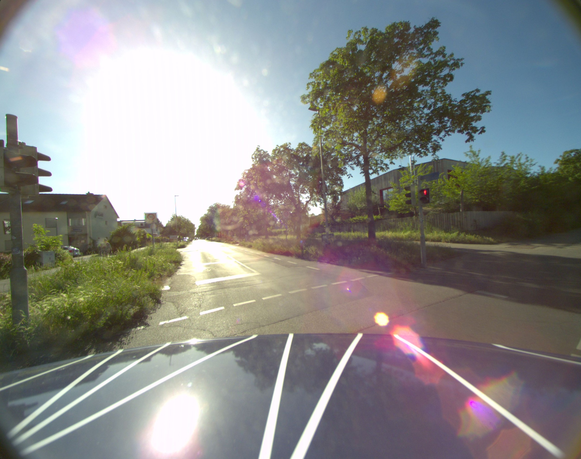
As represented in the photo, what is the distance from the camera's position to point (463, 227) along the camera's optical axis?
14.9 meters

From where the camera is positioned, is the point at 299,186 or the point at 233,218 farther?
the point at 233,218

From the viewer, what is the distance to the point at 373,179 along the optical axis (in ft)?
98.3

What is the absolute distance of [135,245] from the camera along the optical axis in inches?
1231

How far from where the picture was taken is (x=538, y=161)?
69.4 ft

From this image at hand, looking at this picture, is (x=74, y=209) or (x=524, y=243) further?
(x=74, y=209)

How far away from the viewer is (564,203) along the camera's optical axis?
841 inches

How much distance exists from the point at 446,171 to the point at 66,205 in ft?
164

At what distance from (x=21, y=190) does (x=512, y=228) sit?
838 inches

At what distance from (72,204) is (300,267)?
39296 millimetres

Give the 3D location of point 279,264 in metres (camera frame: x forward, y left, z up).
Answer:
(10.73, 0.63, -1.71)

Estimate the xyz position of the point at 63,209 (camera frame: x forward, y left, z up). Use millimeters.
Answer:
(28503, 31830, 3108)

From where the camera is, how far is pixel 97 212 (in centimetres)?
3152

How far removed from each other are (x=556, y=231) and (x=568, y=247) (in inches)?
501

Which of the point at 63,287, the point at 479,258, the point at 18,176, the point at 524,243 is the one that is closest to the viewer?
the point at 18,176

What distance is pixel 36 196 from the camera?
3324 millimetres

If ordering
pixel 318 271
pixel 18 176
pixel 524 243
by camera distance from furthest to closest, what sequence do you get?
pixel 524 243
pixel 318 271
pixel 18 176

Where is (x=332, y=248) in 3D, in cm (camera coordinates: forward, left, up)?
(967, -195, -79)

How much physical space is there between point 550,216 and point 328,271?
74.6 ft

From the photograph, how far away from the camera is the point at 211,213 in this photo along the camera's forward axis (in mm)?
70480

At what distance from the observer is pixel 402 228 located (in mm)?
19194

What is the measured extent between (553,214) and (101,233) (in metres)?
54.6

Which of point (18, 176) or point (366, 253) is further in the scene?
point (366, 253)
